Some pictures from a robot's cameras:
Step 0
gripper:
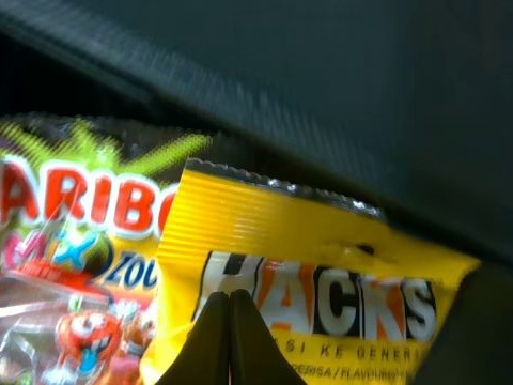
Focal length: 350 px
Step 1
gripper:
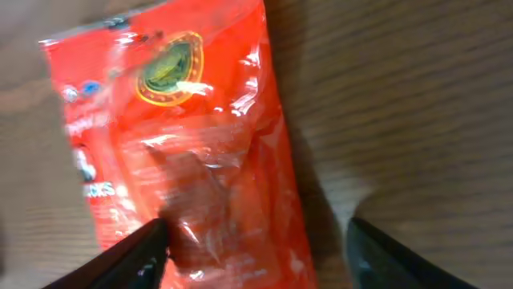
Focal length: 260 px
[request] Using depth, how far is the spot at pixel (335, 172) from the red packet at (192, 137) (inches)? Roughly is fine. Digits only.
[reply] 2
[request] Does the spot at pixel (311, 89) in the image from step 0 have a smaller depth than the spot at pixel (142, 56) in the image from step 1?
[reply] No.
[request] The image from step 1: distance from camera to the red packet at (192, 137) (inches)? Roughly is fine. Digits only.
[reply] 3
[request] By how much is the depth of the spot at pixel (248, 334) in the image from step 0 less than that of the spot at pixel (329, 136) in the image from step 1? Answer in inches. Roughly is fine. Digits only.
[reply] 1
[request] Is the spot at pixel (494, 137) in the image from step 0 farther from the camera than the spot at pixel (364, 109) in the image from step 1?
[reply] Yes.
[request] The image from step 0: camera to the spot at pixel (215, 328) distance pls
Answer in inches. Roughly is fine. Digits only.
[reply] 3
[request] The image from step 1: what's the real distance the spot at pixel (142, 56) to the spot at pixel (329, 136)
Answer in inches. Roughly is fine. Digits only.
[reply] 3
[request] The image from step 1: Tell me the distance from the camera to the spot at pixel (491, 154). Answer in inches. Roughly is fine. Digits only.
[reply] 3
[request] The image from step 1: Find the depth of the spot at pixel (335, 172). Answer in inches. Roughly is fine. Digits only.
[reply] 4
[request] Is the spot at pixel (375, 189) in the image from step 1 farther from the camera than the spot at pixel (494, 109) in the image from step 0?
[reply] No.
